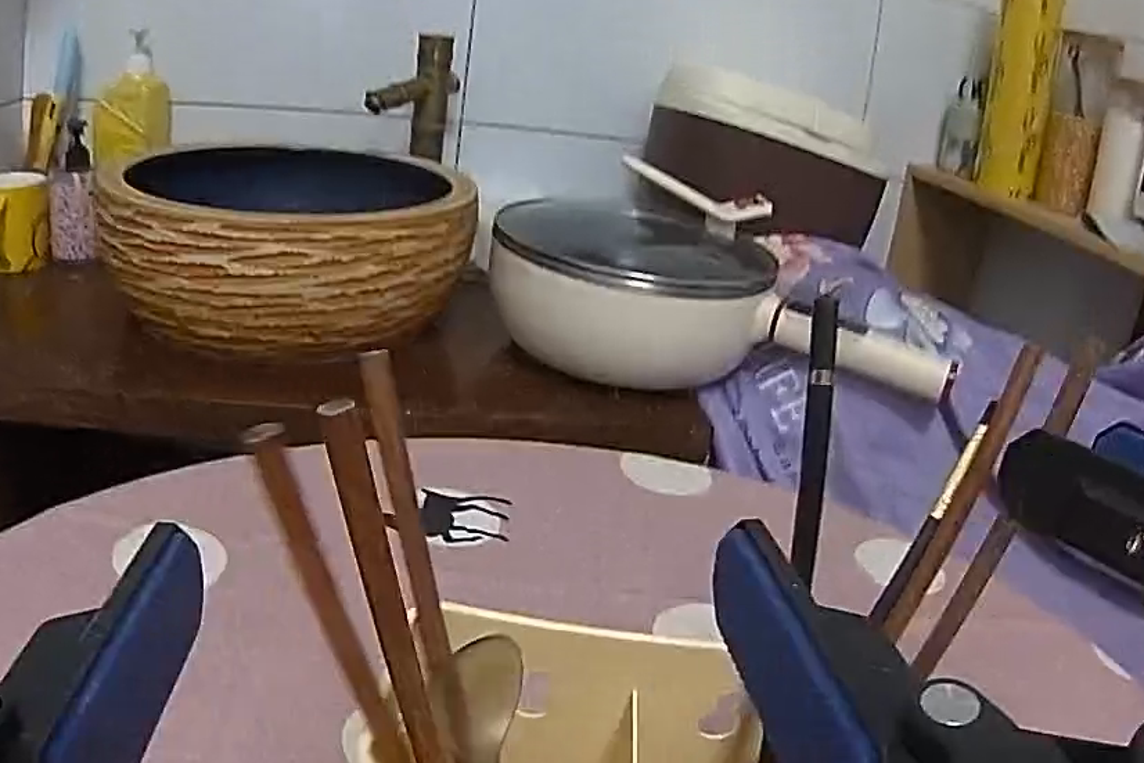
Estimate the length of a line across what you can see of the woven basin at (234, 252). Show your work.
Actual span: about 34.6 cm
Edges: (100, 250), (470, 250)
Span in pixels = 470 - 100 = 370 px
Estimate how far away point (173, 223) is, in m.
0.68
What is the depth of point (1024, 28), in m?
0.95
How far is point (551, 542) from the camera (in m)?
0.54
